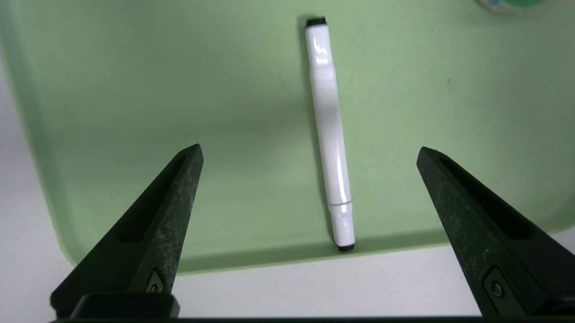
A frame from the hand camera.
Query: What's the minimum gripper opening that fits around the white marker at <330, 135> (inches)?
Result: 0.6 in
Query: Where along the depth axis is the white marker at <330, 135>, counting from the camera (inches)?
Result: 7.2 in
